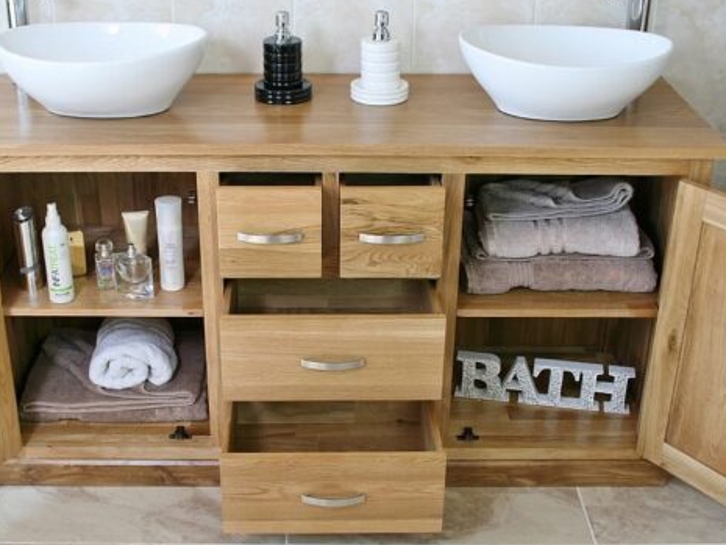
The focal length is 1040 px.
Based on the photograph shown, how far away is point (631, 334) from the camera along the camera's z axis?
223cm

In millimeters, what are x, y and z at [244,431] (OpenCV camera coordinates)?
(-237, 317, 2074)

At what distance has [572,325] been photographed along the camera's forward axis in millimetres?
2422

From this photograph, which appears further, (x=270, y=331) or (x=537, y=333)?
(x=537, y=333)

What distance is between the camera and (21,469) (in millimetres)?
2105

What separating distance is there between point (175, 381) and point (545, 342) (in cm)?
87

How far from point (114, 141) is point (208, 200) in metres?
0.19

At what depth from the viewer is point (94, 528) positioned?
2006 mm

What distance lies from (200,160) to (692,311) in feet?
3.05

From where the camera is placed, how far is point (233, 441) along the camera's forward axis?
203 centimetres

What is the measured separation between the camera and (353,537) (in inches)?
78.3

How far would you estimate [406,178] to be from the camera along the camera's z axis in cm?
203

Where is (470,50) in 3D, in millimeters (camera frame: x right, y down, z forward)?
(195, -403, 1894)

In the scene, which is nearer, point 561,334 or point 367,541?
point 367,541

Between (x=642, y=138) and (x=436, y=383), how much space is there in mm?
574

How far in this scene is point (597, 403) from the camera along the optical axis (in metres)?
2.22

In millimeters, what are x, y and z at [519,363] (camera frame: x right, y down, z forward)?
(329, 191, 2213)

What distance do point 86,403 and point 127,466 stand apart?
15 centimetres

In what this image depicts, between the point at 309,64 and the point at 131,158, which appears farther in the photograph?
the point at 309,64

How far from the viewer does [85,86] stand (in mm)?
1801

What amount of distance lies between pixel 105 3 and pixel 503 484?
51.2 inches
